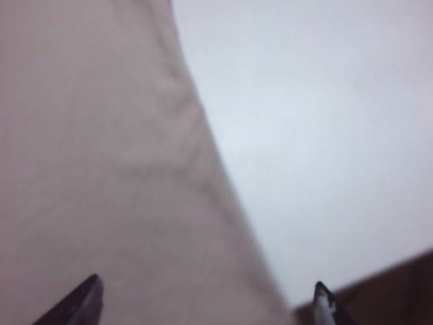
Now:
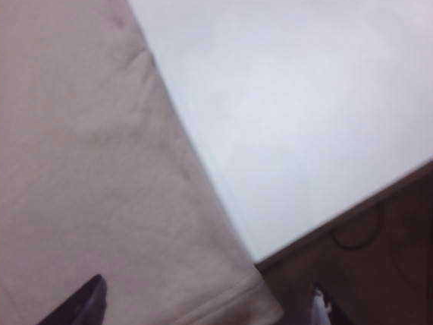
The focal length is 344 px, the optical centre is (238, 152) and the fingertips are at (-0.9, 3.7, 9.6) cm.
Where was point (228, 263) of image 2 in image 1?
[263, 306]
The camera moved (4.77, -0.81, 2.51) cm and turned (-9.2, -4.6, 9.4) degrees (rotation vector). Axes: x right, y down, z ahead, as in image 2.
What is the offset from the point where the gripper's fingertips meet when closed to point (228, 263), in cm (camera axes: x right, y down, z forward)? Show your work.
Match in image 1: (263, 306)
Lens distortion: small
Without the rotation = (263, 306) rotated by (9.2, 4.6, -9.4) degrees = (308, 237)
Parallax in x = 308 - 228 = 80 px
Pixels from centre = 308 - 238 = 70 px
Depth = (focal length × move right - pixels from centre × move ahead) / parallax = (344 × 4.77 - 70 × 2.51) / 80 = (1640.88 - 175.7) / 80 = 1465.18 / 80 = 18.3 cm
Right of the camera = (x - centre x) × depth / focal length = (228 - 238) × 18.3 / 344 = -0.5 cm
Down from the camera = (y - centre y) × depth / focal length = (263 - 152) × 18.3 / 344 = 5.9 cm
From the fingertips = (right, down, depth) - fingertips = (-0.5, 5.9, 18.3) - (-0.9, 3.7, 9.6) = (0.4, 2.2, 8.7) cm
Between the fingers? no
